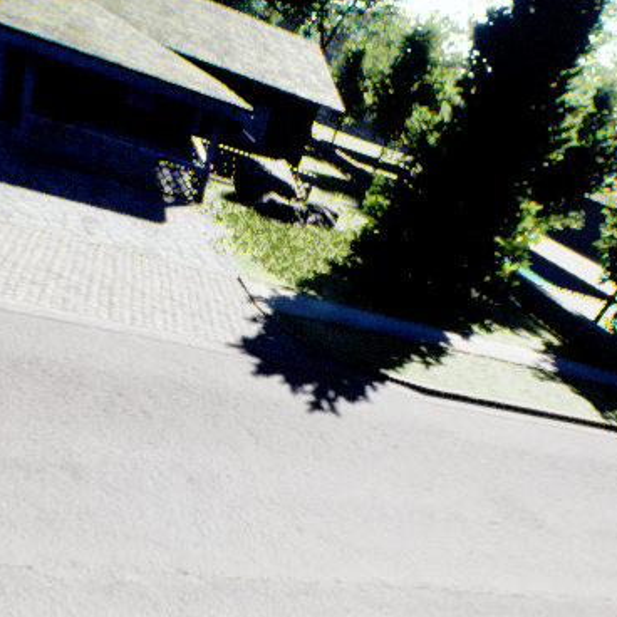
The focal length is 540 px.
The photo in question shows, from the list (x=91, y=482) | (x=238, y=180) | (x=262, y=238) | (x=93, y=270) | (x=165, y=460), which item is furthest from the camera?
(x=238, y=180)

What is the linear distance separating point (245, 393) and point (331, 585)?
3.32 metres

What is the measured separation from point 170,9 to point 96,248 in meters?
18.4

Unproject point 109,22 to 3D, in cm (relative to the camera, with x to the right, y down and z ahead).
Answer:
(-595, -824, 1670)

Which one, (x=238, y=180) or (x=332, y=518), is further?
(x=238, y=180)

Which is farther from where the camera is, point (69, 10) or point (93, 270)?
point (69, 10)

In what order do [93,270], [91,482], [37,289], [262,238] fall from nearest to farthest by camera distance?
[91,482]
[37,289]
[93,270]
[262,238]

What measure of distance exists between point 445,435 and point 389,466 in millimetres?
1871

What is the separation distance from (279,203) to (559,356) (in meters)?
9.49

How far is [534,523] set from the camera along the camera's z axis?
24.5 feet

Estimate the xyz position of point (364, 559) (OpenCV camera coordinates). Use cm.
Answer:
(60, 273, 556)

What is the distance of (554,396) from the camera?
12.2 meters

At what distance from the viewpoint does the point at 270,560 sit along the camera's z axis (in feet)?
16.5

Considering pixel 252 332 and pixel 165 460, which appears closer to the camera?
pixel 165 460

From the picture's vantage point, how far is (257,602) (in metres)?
4.54

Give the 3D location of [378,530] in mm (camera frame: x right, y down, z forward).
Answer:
(801, 2623, 6073)

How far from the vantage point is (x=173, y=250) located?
40.2 ft

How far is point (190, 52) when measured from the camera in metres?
22.3

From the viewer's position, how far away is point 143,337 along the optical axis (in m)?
8.11

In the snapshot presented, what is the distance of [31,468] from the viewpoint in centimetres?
495

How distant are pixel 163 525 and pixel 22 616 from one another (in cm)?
154

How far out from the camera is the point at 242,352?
8860 millimetres

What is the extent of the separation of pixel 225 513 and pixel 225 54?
73.3ft
